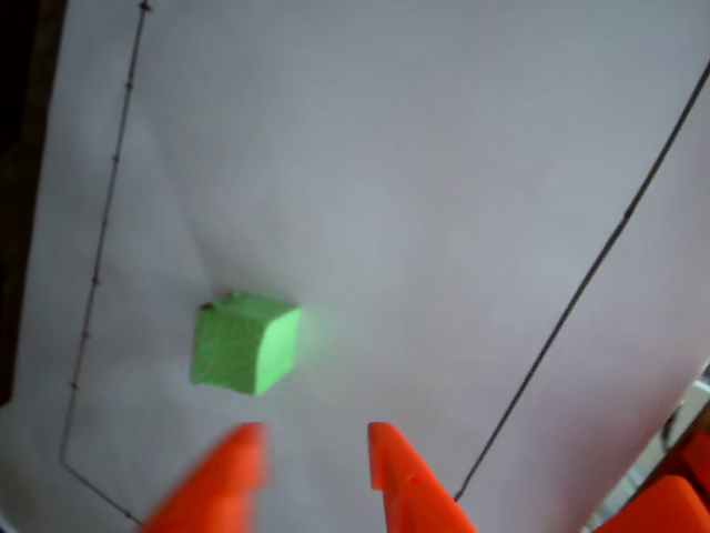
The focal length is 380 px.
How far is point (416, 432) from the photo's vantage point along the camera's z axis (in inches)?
7.06

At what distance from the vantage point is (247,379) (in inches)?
6.64

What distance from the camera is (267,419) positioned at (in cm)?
21.7

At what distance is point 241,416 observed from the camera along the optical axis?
8.86 inches
